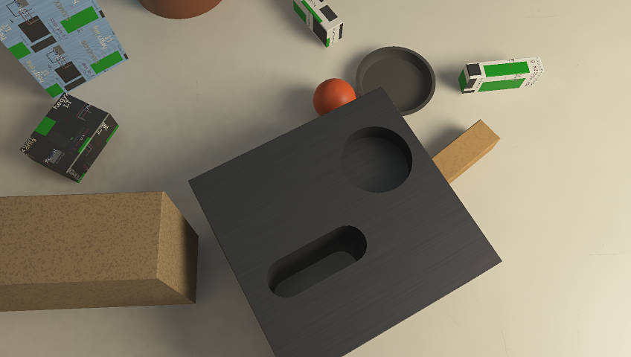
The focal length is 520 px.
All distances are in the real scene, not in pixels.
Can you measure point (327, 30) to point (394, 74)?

Approximately 7 centimeters.

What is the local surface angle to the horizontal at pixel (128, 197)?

Approximately 0 degrees.

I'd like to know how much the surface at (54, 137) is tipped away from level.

Approximately 0 degrees.

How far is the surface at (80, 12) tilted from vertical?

Approximately 0 degrees.

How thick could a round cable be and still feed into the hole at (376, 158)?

Approximately 5 centimeters.

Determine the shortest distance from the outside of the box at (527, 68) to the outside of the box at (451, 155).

Approximately 4 centimeters.

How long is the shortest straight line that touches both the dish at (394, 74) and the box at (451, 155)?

Approximately 4 centimeters.

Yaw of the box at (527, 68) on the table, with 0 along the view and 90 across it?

Approximately 81 degrees.

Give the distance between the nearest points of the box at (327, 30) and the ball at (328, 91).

Approximately 5 centimeters.

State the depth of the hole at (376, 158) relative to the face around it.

Approximately 2 centimeters.

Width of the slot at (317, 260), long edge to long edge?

Approximately 3 centimeters.

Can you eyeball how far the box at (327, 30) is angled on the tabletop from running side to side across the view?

Approximately 55 degrees.

